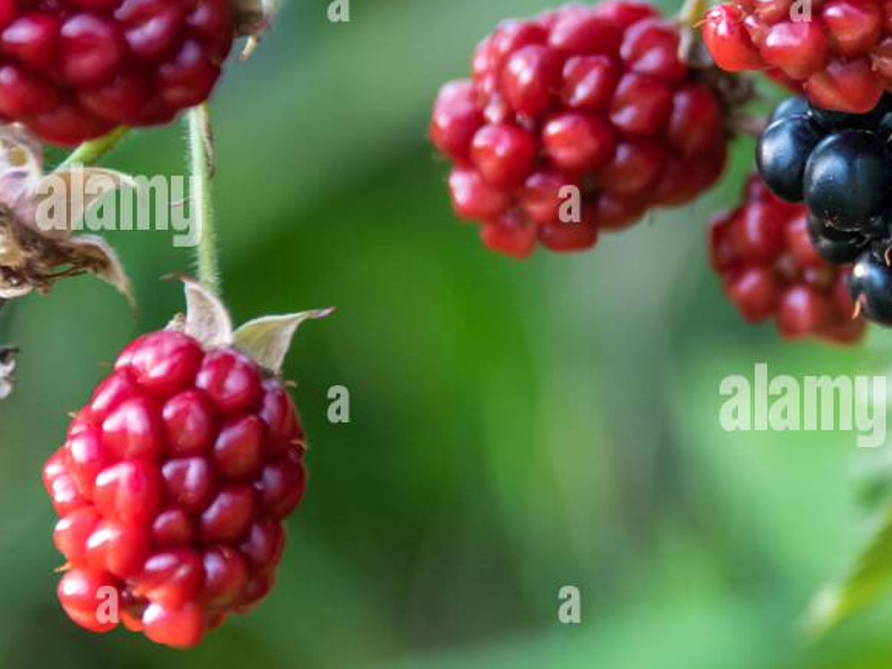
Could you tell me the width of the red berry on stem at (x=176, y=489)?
0.5 in.
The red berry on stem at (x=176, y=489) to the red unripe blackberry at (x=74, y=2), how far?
1.1 in.
